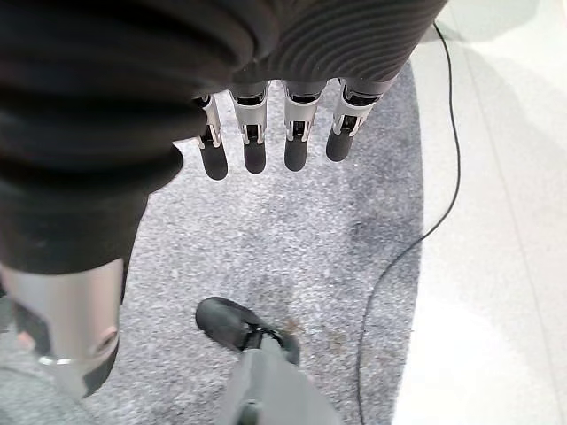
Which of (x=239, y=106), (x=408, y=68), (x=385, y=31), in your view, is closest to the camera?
(x=385, y=31)

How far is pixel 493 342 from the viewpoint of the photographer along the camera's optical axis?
53.9 cm

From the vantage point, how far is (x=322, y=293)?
53.4 cm

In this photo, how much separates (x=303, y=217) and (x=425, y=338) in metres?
0.323

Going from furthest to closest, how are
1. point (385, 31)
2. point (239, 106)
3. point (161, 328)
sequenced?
point (161, 328), point (239, 106), point (385, 31)

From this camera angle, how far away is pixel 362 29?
0.073 m

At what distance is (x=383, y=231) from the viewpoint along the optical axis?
58.1 centimetres

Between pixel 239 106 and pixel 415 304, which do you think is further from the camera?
pixel 415 304

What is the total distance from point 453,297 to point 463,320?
0.047 meters

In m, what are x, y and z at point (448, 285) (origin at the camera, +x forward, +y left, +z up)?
(0.566, -0.356, -0.116)

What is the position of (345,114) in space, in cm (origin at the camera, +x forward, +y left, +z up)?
(14.3, -3.8, 5.8)

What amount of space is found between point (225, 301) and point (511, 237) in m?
0.620

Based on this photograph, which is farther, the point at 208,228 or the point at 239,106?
the point at 208,228

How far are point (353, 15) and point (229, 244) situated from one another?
498 mm

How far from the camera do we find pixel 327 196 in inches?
23.39

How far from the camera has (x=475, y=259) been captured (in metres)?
0.587

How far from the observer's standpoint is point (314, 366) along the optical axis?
1.632 feet

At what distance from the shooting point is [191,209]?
56.4 cm

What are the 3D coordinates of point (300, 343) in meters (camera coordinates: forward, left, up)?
(0.506, -0.053, -0.208)

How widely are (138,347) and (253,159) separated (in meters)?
0.446

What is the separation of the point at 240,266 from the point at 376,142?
418mm

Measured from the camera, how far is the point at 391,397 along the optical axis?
49.2 centimetres
